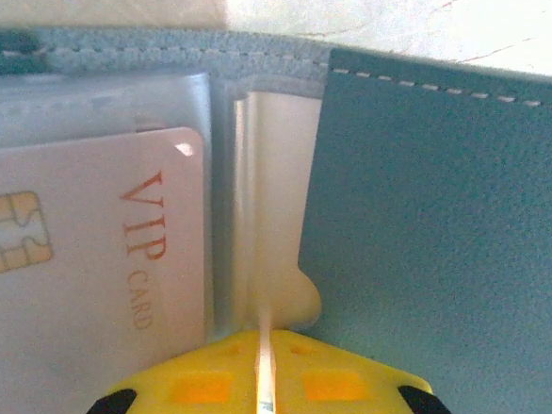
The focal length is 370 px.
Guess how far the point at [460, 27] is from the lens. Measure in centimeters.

8 cm

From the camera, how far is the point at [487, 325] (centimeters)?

7 cm

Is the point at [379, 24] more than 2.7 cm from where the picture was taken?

yes

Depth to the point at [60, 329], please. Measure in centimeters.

6 cm

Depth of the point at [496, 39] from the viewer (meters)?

0.08 m

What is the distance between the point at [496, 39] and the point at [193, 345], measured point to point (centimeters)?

9 cm

